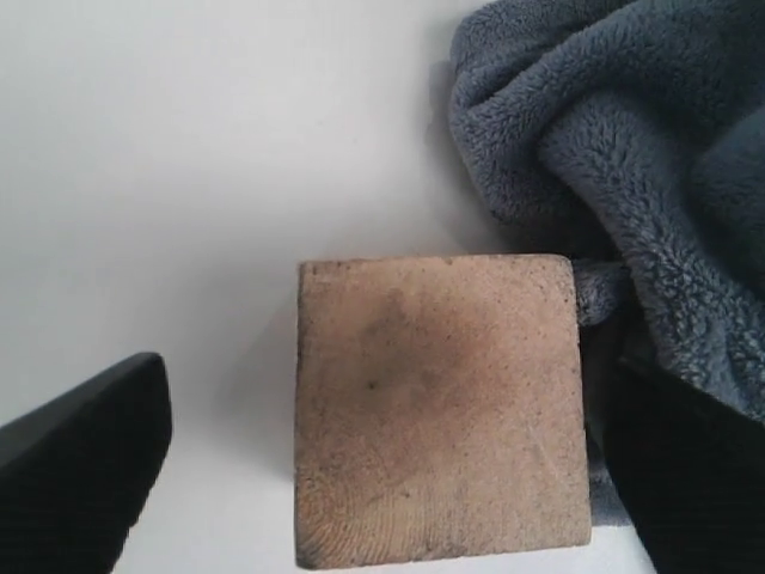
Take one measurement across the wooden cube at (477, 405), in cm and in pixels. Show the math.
Physical size ≈ 7.6 cm
Opposite edges: (297, 416), (581, 400)
Apparent size = √((581 - 297)² + (416 - 400)²) = 284 px
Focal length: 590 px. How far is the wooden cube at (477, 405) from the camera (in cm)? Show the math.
Depth = focal length × physical size / apparent size = 590 × 7.6 / 284 = 15.8 cm
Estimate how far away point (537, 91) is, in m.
0.212
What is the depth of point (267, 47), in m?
0.243
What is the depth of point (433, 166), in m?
0.247
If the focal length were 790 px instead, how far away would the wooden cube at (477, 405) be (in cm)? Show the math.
Depth = focal length × physical size / apparent size = 790 × 7.6 / 284 = 21.1 cm
